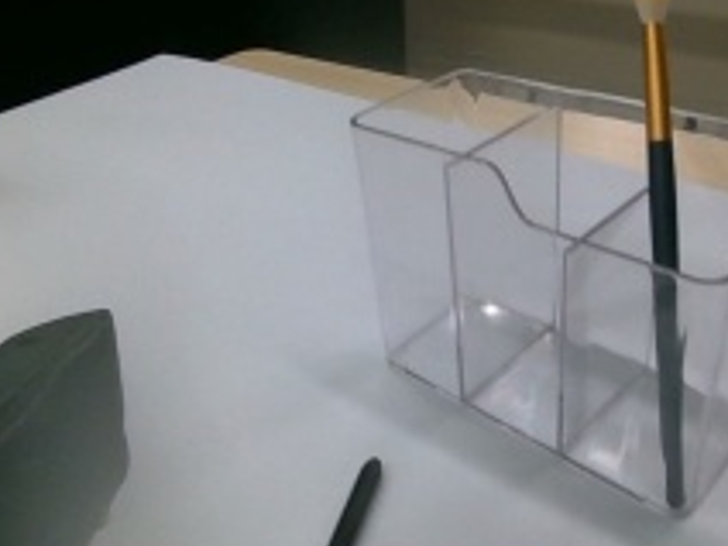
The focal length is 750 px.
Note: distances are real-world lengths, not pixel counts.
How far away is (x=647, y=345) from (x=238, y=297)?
0.21 meters

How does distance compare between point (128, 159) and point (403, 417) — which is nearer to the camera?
point (403, 417)

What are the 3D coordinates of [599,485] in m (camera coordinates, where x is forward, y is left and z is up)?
(0.231, -0.074, -0.067)

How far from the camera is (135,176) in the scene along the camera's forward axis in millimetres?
480

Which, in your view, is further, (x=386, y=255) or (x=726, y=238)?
(x=386, y=255)

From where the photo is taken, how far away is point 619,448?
21.8 cm

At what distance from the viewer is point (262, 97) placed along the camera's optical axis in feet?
1.89

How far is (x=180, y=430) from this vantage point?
27.8cm

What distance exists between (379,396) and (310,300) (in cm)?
7.6

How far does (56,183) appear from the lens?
48.8 cm

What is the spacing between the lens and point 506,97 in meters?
0.26

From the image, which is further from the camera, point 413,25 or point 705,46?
point 413,25

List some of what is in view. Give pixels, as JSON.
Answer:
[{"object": "clear plastic organiser", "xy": [582, 293]}]

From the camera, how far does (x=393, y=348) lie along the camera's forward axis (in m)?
0.29

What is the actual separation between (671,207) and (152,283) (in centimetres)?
24.7

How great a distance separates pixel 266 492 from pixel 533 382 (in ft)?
0.31

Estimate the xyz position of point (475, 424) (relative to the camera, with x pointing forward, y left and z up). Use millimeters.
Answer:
(260, -39, -53)

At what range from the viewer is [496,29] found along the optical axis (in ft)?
5.59
